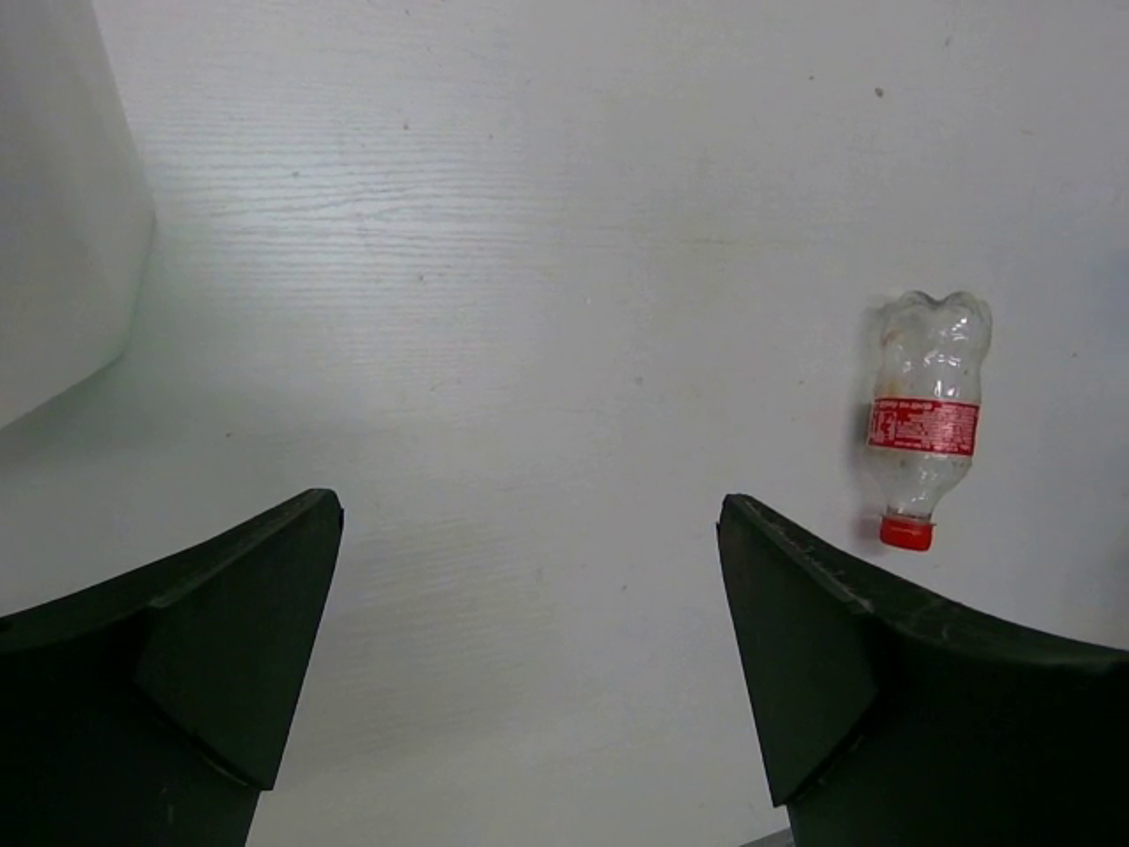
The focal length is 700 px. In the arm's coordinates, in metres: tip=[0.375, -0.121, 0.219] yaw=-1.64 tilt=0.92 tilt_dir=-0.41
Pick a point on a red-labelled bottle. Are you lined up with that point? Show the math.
Red-labelled bottle: at (935, 339)
Spot straight below the gripper: (374, 451)
Error right in the picture ≈ 0.325 m
Error up in the picture ≈ 0.062 m
Picture right, in the arm's axes = (cos(yaw), sin(yaw)) = (cos(-1.64), sin(-1.64)) = (-0.069, -0.998)
Picture up, in the arm's axes = (-sin(yaw), cos(yaw)) = (0.998, -0.069)
Move = error right × picture right + error up × picture up = 0.325 × (-0.069, -0.998) + 0.062 × (0.998, -0.069) = (0.039, -0.329) m
Goal = tip + move = (0.375, -0.121) + (0.039, -0.329) = (0.414, -0.450) m
Length of the move = √(0.039² + (-0.329)²) = 0.331 m
Lined up (within 0.02 m)? 0.331 ≥ 0.02, so no
